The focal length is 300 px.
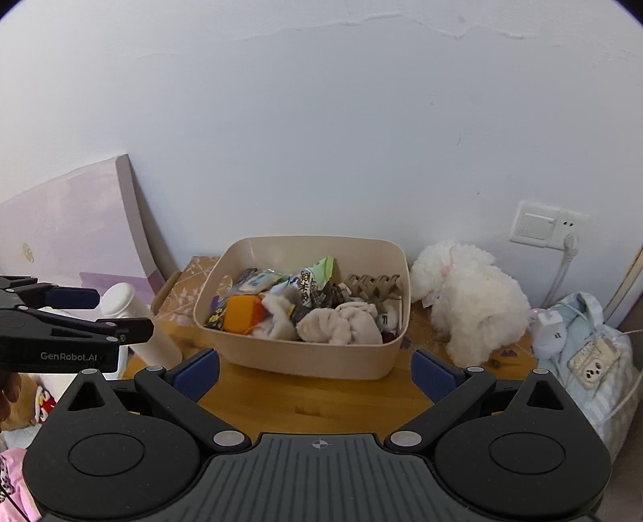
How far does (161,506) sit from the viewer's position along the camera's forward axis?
3.3 centimetres

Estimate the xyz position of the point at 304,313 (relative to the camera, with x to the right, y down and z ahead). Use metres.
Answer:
(-0.026, 0.050, 0.408)

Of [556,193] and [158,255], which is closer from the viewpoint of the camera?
[556,193]

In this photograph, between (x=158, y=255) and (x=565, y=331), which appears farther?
(x=158, y=255)

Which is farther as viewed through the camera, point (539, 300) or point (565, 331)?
point (539, 300)

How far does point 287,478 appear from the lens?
0.04 metres

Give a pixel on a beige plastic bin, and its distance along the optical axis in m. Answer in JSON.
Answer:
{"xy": [306, 363], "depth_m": 0.380}

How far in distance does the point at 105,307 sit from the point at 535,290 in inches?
31.89

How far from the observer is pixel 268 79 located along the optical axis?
1.247 ft

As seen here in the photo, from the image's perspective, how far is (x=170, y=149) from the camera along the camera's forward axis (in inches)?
18.85

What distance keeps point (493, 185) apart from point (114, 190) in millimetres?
726

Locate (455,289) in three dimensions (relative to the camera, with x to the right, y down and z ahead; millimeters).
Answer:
(184, 17, 389)

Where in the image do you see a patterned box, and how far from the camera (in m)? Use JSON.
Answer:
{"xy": [185, 289], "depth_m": 0.589}

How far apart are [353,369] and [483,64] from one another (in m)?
0.47

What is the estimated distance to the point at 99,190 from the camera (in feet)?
1.62

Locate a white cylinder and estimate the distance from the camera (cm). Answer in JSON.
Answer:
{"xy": [161, 349], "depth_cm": 40.0}

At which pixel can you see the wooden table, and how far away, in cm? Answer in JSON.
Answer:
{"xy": [314, 402], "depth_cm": 39.5}

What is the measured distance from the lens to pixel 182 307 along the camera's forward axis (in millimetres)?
554

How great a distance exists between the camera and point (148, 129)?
451mm

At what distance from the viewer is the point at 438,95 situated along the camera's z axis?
1.165 ft

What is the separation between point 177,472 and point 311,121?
467 millimetres

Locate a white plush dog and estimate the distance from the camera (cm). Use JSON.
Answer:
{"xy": [470, 305], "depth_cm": 35.6}

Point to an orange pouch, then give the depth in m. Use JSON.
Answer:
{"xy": [241, 313], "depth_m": 0.412}
